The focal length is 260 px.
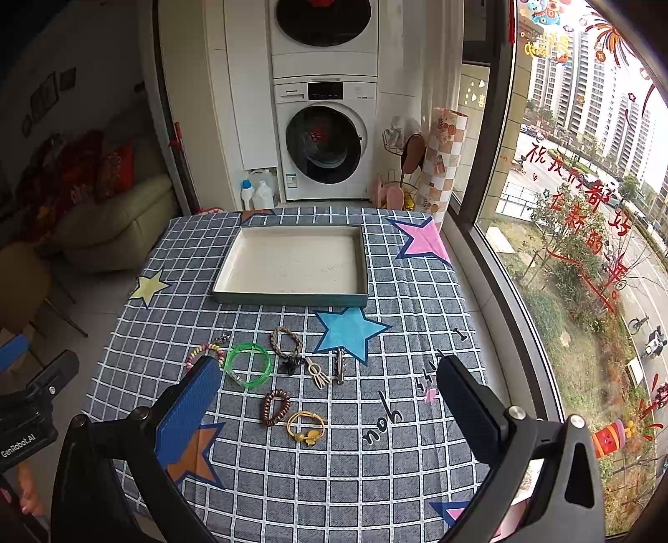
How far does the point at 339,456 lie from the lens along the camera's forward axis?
11.48 inches

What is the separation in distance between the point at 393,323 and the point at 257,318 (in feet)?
0.787

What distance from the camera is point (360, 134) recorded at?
1333mm

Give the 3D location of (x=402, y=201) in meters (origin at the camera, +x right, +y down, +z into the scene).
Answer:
(0.446, -0.493, 1.425)

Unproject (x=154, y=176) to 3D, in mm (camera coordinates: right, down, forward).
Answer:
(-1009, -633, 1158)

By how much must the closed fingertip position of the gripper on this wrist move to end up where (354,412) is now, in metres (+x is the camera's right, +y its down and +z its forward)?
(0.038, 0.145, 0.206)

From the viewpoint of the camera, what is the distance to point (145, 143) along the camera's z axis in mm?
1171

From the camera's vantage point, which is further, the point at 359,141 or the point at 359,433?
the point at 359,141

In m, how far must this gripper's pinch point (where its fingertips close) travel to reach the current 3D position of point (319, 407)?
0.254

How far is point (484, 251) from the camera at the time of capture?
1.111 metres

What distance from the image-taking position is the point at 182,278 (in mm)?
520

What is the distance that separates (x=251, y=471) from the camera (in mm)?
273

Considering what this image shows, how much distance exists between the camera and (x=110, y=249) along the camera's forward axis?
1.044 metres

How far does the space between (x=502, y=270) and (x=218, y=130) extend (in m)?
1.554

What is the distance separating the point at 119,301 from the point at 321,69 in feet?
5.745

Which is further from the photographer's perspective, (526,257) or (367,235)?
(526,257)

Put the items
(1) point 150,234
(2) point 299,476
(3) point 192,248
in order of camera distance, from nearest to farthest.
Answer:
(2) point 299,476 < (3) point 192,248 < (1) point 150,234

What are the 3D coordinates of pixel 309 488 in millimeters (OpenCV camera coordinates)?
(-23, 268, 262)

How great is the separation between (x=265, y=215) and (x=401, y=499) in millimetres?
689

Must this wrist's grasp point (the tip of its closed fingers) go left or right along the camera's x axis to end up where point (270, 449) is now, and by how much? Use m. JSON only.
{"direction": "left", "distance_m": 0.080}

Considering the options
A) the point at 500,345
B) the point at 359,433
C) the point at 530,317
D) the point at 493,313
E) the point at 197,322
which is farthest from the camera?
the point at 493,313

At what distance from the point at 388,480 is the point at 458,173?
4.610ft

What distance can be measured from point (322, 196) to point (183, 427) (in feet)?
5.686

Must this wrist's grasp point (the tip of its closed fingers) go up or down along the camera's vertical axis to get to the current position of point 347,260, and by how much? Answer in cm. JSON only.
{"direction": "up", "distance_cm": 8.7}

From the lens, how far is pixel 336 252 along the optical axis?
554 mm

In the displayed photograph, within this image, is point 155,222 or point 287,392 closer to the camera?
point 287,392

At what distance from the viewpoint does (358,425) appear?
0.322 meters
